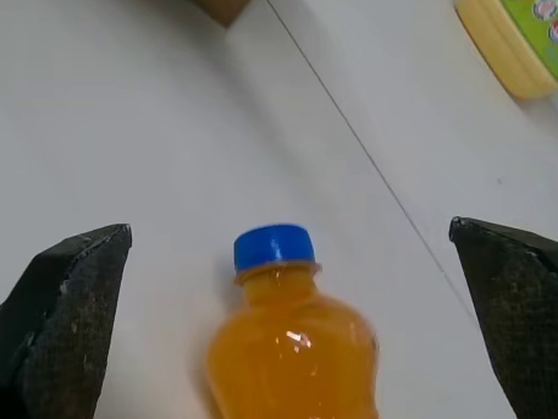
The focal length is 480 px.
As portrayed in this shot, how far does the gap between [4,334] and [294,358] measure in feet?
0.309

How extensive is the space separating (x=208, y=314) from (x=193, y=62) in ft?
0.415

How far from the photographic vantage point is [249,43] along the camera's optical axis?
26.7cm

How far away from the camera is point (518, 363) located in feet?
0.268

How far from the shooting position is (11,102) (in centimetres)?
16.1

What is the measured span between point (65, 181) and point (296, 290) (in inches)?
3.40

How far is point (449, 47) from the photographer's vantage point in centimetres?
46.9

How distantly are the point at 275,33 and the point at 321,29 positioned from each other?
0.050 metres

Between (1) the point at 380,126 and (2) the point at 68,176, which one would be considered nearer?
(2) the point at 68,176

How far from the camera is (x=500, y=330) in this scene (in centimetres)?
8.8

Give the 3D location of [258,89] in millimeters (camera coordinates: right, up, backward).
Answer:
(-11, 64, -254)

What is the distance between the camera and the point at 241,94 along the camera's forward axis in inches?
9.60

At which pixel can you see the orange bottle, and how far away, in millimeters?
(297, 371), 140 millimeters

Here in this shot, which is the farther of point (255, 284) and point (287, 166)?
point (287, 166)

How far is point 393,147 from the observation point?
31.6 cm

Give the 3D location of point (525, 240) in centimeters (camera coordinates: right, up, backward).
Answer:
(4.1, -0.5, -8.3)

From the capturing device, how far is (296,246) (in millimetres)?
162

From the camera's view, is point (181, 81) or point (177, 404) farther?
point (181, 81)
